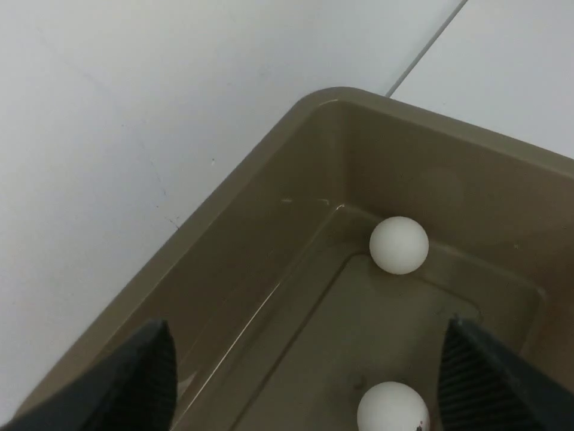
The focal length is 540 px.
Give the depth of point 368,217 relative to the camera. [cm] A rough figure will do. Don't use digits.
forty-three centimetres
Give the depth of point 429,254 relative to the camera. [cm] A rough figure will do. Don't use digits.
forty centimetres
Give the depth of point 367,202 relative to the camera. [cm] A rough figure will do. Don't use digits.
forty-three centimetres
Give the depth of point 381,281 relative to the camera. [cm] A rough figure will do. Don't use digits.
thirty-nine centimetres
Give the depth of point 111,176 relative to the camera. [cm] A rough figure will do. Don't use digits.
twenty-two centimetres
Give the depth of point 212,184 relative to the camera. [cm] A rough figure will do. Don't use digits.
thirty centimetres
